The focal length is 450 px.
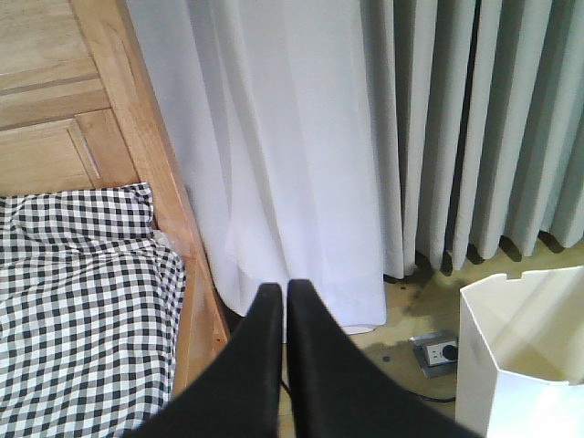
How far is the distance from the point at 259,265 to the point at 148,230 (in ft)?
0.931

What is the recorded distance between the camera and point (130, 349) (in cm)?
63.3

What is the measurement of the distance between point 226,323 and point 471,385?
607 mm

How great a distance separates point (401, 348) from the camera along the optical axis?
119.6cm

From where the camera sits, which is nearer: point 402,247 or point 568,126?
point 568,126

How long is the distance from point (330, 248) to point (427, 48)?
0.489m

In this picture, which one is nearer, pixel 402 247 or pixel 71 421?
pixel 71 421

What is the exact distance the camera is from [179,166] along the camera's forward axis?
0.944 meters

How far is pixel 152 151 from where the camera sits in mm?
818

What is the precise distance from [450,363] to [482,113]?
612 mm

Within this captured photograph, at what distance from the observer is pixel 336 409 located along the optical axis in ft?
0.213

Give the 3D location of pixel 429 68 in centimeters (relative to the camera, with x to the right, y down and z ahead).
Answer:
(32.7, -29.2, 100.6)

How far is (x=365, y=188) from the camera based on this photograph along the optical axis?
100.0cm

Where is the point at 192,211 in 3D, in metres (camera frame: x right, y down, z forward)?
(-0.191, 0.022, 0.981)

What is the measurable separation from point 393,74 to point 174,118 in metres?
0.477

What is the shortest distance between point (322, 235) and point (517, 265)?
701mm

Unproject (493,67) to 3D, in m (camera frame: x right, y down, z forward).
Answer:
(0.506, -0.321, 1.090)

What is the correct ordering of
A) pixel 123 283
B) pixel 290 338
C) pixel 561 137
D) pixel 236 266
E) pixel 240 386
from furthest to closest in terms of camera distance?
pixel 561 137 > pixel 236 266 > pixel 123 283 > pixel 290 338 > pixel 240 386

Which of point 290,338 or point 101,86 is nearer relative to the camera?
point 290,338

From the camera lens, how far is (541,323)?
783mm

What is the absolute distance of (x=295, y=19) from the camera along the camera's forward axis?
83.8cm

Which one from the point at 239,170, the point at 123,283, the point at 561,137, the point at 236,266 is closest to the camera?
the point at 123,283

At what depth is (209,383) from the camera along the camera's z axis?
0.239 feet
